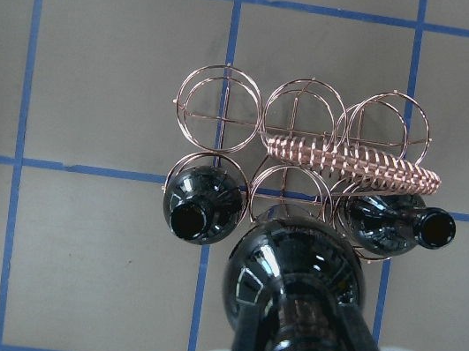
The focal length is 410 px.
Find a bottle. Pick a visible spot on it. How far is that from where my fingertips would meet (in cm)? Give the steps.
Where the fingertips would meet: pixel (298, 330), depth ≈ 16.0 cm
Bottle: pixel (201, 197), depth ≈ 29.5 cm
Forward = object depth − fingertip depth = 29.5 − 16.0 = 13.5 cm
Right of the fingertips ≈ -6.1 cm
Down from the fingertips ≈ -4.6 cm
Total distance = √(forward² + right² + down²) = √(13.5² + (-6.1)² + (-4.6)²) = 15.5 cm
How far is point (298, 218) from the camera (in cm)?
21.8
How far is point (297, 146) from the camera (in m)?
0.209
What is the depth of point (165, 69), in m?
0.514
